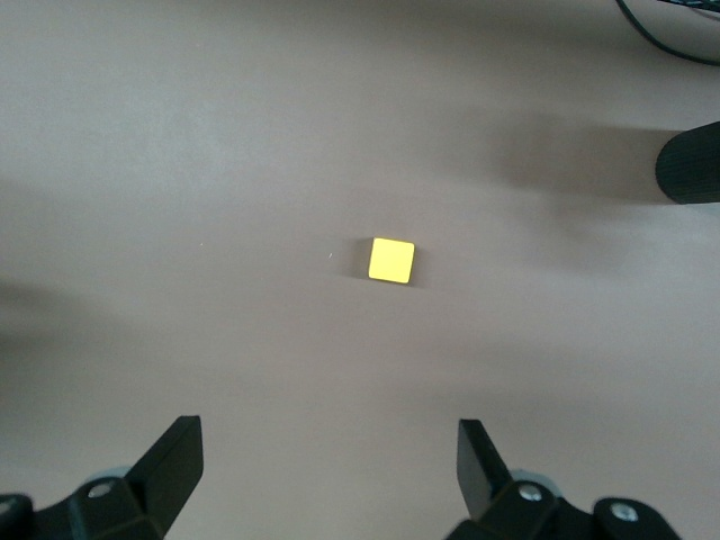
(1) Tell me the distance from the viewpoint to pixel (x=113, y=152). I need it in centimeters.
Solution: 57.3
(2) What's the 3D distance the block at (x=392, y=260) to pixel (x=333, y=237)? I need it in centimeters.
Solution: 9.4
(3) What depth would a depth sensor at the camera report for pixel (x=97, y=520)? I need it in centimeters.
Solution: 9.6
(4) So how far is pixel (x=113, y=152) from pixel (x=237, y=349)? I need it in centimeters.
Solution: 31.1
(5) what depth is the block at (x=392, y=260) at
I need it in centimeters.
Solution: 53.7
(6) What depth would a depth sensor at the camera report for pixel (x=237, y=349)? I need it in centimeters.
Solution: 60.0
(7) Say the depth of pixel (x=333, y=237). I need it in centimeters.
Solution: 58.4
